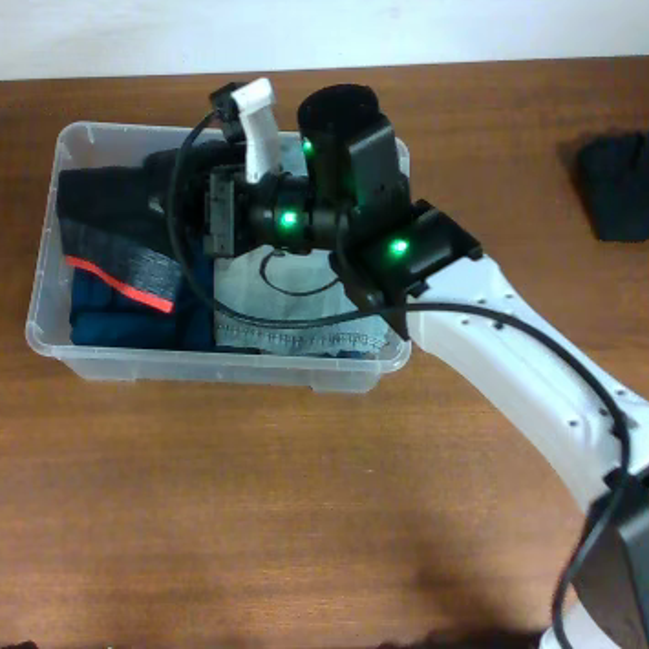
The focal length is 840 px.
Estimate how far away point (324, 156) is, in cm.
57.1
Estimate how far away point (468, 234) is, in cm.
56.6
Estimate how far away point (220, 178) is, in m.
0.624
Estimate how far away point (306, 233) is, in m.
0.643
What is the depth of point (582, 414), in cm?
47.0
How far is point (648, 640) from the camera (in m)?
0.455
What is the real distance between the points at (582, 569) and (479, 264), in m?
0.197
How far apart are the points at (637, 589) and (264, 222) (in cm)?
35.7
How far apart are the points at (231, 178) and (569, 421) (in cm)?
29.6
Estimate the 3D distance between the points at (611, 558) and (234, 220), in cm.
34.5
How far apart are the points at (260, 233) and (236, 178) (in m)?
0.049
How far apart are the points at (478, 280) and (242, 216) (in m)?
0.194
